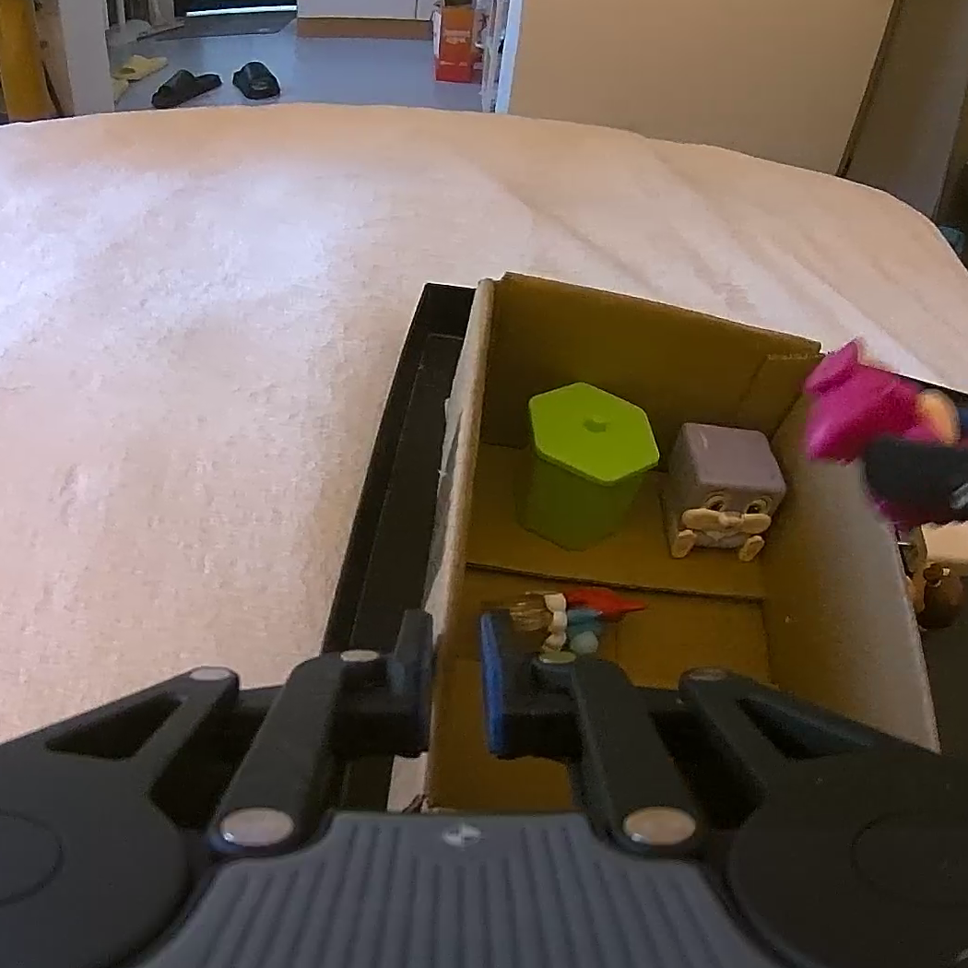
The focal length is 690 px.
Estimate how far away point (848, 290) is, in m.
0.509
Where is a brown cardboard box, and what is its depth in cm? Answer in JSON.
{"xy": [817, 619], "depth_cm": 24.2}
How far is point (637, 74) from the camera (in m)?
1.445
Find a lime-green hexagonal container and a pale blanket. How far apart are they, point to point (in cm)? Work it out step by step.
Lime-green hexagonal container: at (592, 441), depth ≈ 27.4 cm
Pale blanket: at (59, 386), depth ≈ 35.4 cm
Gap in the image plane ≈ 29.1 cm
Depth gap = 35.4 − 27.4 = 8.0 cm
Straight-line distance = √(gap in the image plane² + depth gap²) = √(29.1² + 8.0²) = 30.2 cm
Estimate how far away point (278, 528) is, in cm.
30.1
